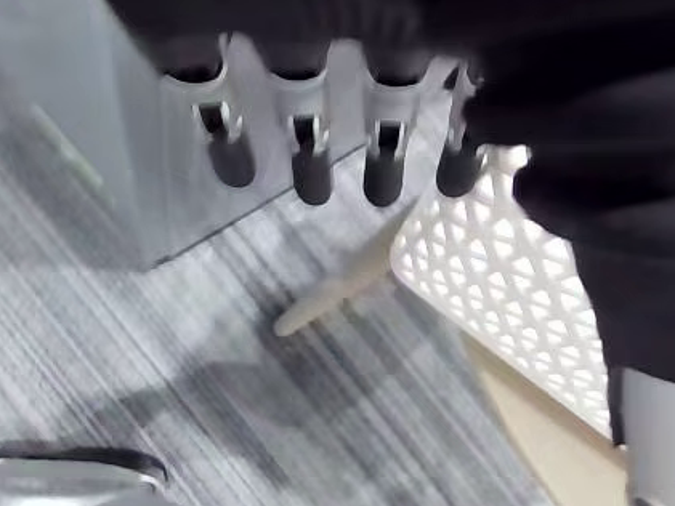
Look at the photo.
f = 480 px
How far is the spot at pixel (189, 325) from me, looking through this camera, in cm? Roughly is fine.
around 58 centimeters
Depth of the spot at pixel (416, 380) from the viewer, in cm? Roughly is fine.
around 62 centimeters
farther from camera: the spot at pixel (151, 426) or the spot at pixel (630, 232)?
the spot at pixel (151, 426)
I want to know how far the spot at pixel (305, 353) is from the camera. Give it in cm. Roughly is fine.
around 60 centimeters
